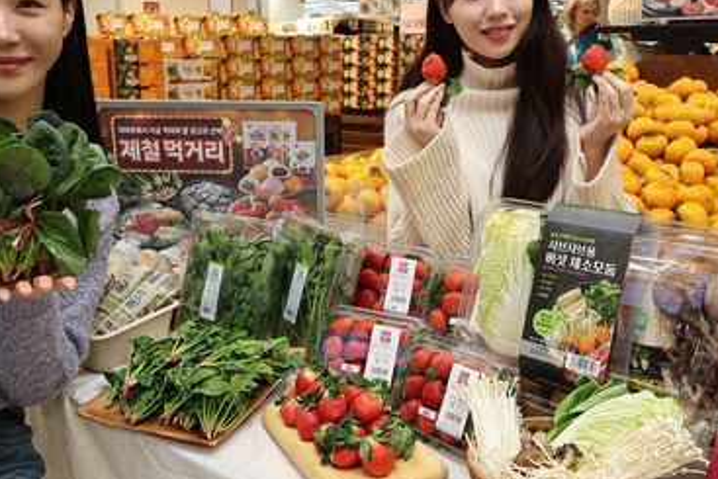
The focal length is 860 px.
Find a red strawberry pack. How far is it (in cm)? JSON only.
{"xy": [439, 390], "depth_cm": 112.0}
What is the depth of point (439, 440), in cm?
110.5
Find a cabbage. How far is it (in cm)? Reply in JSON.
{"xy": [505, 276], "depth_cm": 115.9}
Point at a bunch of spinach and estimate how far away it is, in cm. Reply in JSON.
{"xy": [16, 192], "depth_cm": 97.3}
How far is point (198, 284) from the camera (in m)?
1.465
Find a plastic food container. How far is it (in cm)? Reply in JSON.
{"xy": [650, 307], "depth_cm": 105.0}
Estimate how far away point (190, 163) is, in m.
1.715
